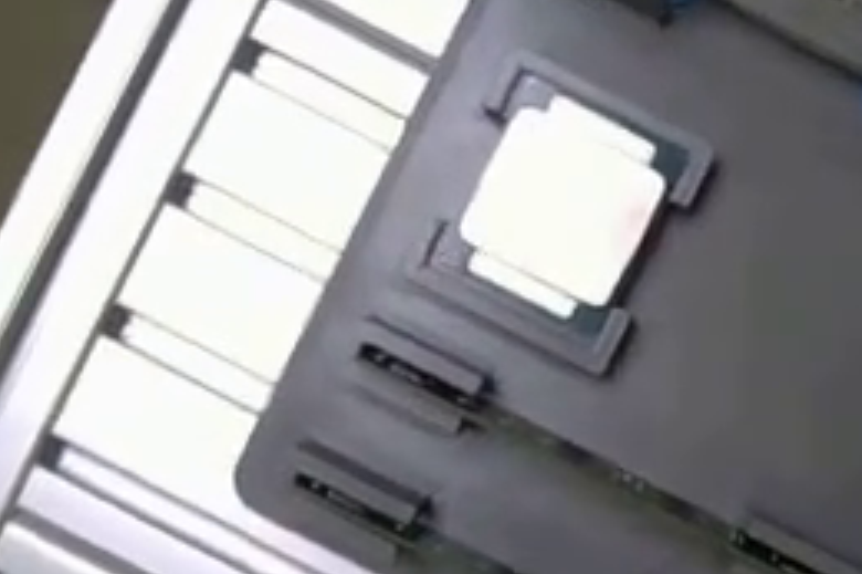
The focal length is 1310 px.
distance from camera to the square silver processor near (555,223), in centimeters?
~32.5 cm
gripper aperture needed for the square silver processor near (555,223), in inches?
~1.7 in
